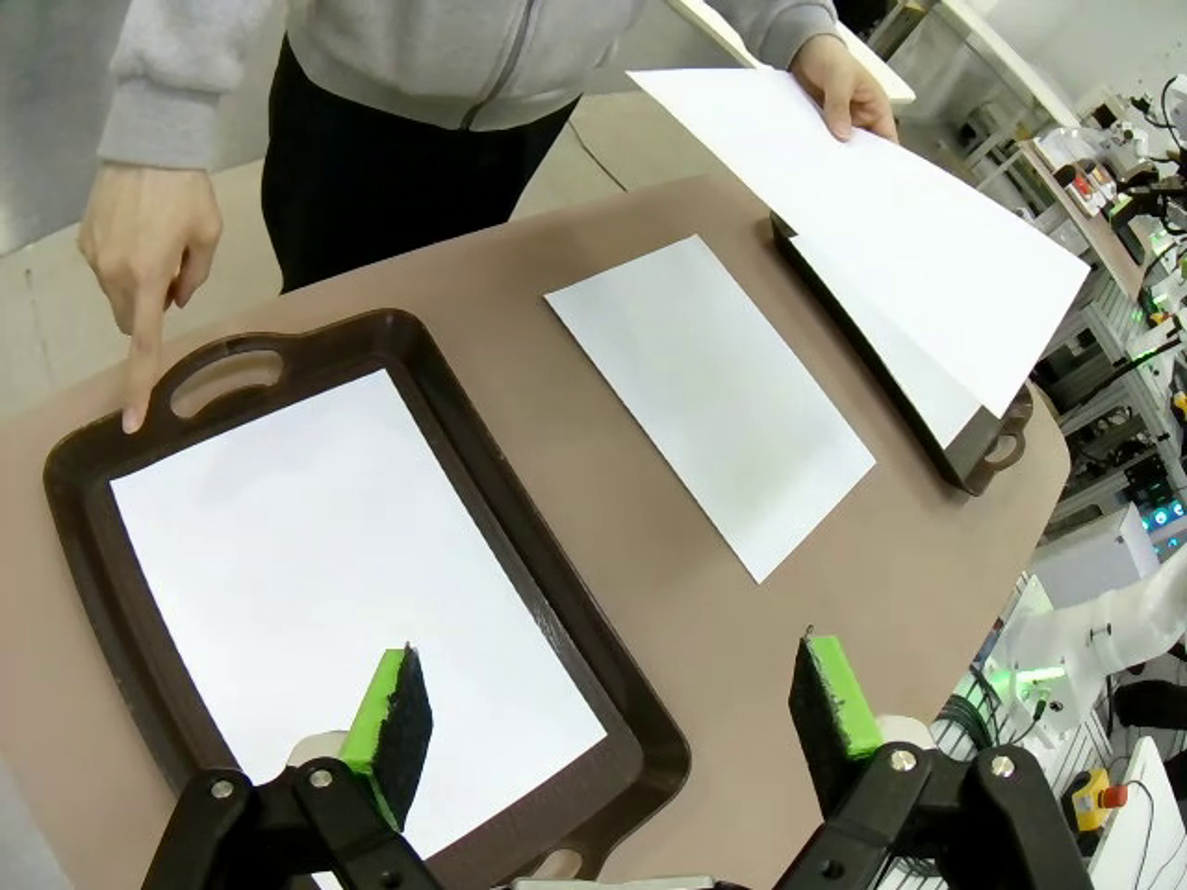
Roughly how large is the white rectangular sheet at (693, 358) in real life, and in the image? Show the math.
Real size ≈ 29.1 cm
Opposite edges: (624, 265), (816, 522)
Size in the image = √((816 − 624)² + (522 − 265)²) = 321 px
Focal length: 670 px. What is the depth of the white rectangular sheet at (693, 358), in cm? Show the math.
Distance = focal length × real size ÷ size in the image = 670 × 29.1 ÷ 321 = 60.7 cm
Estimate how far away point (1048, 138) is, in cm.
156.4
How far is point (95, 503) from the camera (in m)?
0.341
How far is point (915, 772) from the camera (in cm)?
8.7
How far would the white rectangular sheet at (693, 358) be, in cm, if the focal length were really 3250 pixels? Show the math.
Distance = focal length × real size ÷ size in the image = 3250 × 29.1 ÷ 321 = 294.6 cm
